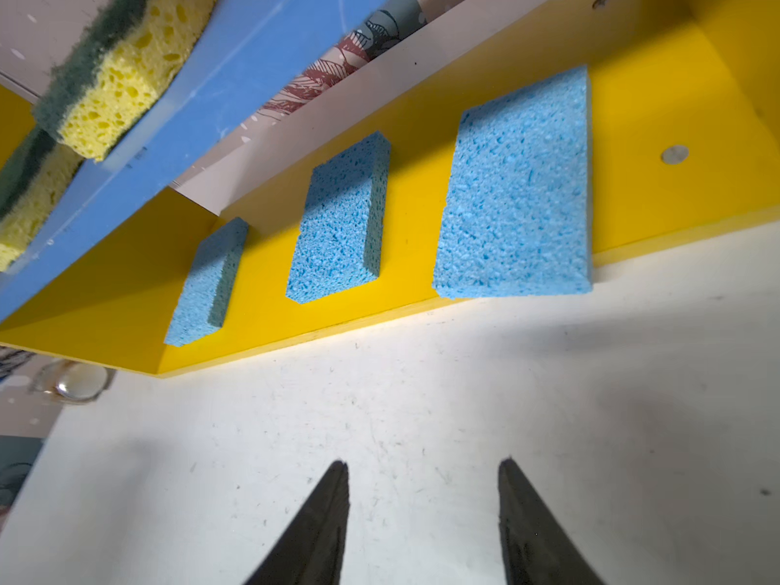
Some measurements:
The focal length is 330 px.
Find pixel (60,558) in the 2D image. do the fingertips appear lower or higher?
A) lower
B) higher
B)
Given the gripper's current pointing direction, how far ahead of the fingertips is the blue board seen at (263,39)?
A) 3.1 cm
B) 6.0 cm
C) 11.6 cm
A)
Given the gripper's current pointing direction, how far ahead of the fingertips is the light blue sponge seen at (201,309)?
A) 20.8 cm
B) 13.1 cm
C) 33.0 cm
A)
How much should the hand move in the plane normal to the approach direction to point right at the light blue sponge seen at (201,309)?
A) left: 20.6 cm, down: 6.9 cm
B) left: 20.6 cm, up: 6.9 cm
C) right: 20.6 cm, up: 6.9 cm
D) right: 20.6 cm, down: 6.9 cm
A)
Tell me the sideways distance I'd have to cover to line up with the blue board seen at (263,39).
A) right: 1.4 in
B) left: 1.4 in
B)
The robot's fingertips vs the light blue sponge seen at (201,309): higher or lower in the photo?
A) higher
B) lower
B)
